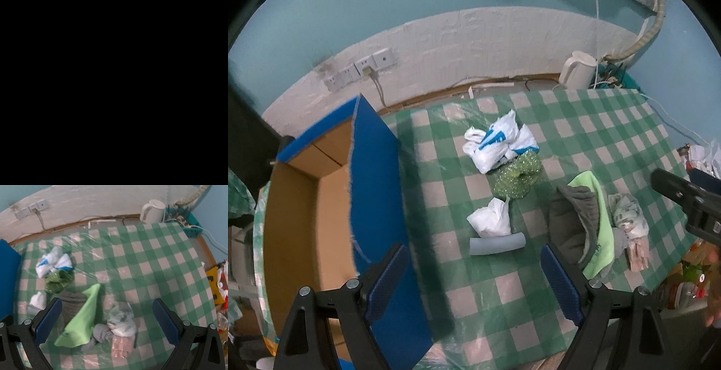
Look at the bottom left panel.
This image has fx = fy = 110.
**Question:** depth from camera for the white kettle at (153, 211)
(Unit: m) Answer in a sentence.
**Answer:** From the lens, the white kettle at (153, 211) is about 0.60 m away.

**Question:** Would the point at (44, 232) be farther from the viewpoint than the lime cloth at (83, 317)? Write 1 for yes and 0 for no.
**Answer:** 1

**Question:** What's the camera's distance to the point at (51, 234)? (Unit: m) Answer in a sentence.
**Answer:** In this image, the depth of the point at (51, 234) is roughly 0.80 m.

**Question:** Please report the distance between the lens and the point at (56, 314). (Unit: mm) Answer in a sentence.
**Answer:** The range from the camera to the point at (56, 314) is 90 mm.

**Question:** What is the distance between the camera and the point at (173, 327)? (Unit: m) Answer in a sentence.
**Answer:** The estimated depth of the point at (173, 327) from the camera is 0.07 m.

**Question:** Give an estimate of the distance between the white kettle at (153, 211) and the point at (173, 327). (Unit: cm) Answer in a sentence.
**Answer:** The segment joining the white kettle at (153, 211) and the point at (173, 327) has a length of 74 cm.

